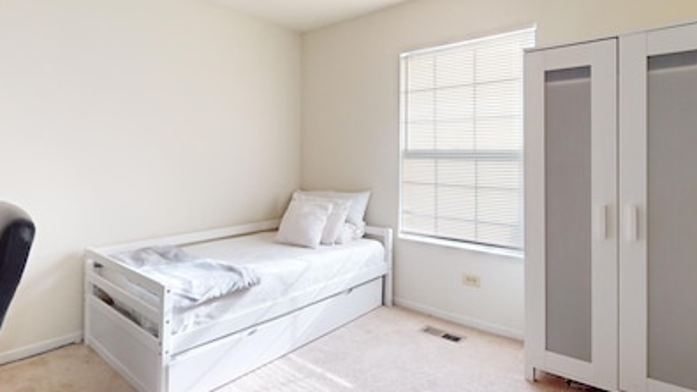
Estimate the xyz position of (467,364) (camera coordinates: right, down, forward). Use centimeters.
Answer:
(70, 103, 275)

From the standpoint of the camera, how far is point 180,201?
3.36 metres

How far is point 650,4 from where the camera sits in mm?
2753

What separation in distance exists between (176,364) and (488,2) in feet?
10.2

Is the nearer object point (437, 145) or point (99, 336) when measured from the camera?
point (99, 336)

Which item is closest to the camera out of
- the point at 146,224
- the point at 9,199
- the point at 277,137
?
the point at 9,199

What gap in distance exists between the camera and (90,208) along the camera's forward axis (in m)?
2.80

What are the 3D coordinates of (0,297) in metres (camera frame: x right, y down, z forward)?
(-1.02, 0.30, 1.16)

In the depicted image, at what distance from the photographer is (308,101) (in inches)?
172

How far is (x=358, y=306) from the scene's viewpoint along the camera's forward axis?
347 cm

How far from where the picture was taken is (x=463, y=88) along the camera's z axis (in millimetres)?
3478

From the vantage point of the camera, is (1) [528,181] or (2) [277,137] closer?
(1) [528,181]

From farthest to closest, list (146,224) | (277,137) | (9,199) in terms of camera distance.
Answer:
(277,137)
(146,224)
(9,199)

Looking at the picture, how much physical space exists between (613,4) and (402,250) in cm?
218

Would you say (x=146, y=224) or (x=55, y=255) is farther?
(x=146, y=224)

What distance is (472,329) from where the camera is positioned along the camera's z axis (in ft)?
11.0

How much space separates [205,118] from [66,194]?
124cm

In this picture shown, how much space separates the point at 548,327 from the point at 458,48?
210cm

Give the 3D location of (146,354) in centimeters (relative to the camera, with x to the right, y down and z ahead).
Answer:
(-104, 81, 212)

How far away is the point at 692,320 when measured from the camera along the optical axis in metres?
2.17

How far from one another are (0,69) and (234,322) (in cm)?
203

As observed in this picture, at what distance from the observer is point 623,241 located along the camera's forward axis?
230 centimetres

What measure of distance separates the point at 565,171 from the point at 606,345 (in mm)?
895
